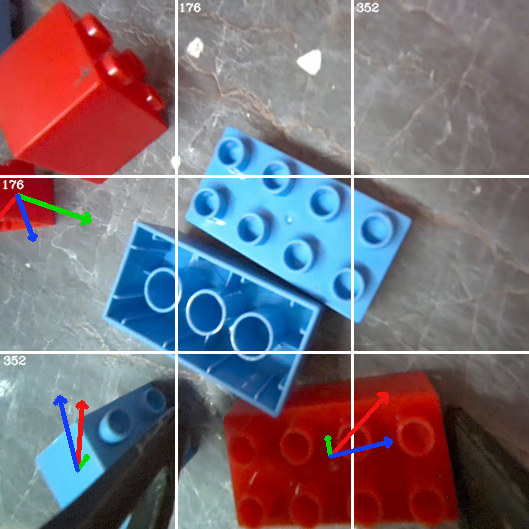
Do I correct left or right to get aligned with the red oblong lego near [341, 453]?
Right
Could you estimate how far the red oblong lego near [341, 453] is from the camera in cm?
About 8.2 cm
